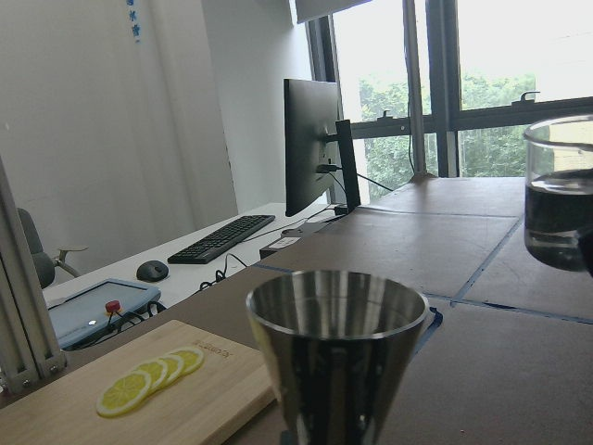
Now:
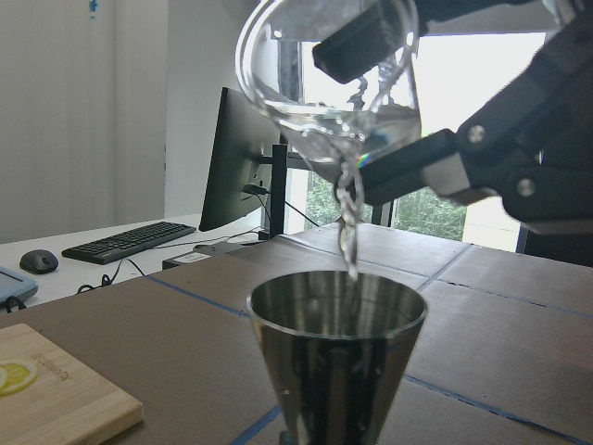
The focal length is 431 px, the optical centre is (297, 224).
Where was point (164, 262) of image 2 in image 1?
[261, 251]
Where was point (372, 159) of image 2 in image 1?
moved
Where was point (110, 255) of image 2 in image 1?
[209, 254]
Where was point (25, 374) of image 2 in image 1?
[195, 356]
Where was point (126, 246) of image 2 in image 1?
[220, 243]
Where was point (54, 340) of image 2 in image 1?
[201, 329]
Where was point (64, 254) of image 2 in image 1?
[170, 261]
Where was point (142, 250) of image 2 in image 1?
[234, 245]
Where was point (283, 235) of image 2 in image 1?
[361, 205]
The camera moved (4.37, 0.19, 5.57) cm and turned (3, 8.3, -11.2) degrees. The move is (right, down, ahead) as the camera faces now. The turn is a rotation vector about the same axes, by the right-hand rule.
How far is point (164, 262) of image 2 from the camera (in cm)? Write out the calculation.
Match in image 1: (261, 251)
Lens distortion: small
With the camera's turn undone = (261, 251) rotated by (-3, -8.3, 11.2) degrees = (190, 261)
Shift in x = 190 − 164 = 26 px
Pixels from centre = 190 − 297 = -107 px
Depth = (focal length × move right − pixels from centre × move ahead) ÷ shift = (431 × 4.37 − (-107) × 5.57) ÷ 26 = (1883.47 − (-595.99)) ÷ 26 = 2479.46 ÷ 26 = 95.4 cm
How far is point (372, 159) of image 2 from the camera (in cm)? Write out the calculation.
Match in image 1: it moved, so can't triangulate
Estimated depth ≈ 13.6 cm
